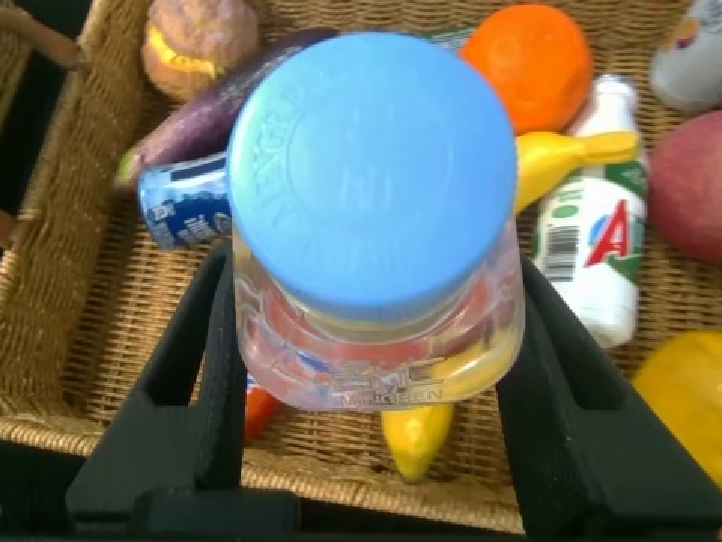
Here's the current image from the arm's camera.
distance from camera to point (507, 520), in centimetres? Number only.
19.2

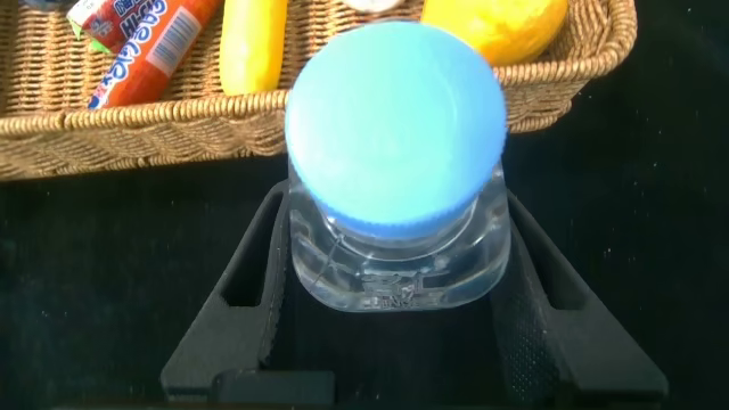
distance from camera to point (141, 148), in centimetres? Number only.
21.9

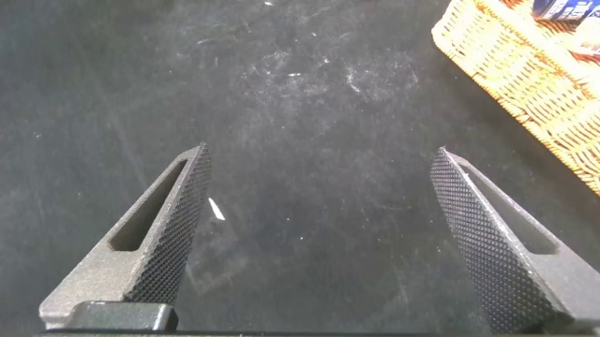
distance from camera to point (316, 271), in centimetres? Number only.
23.7

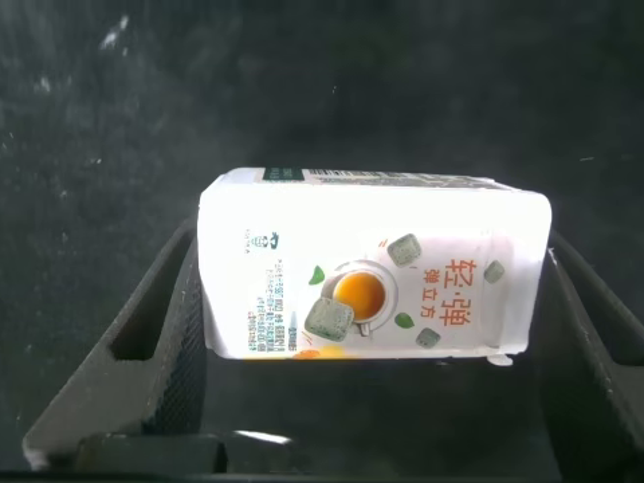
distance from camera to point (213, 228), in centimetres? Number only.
9.1

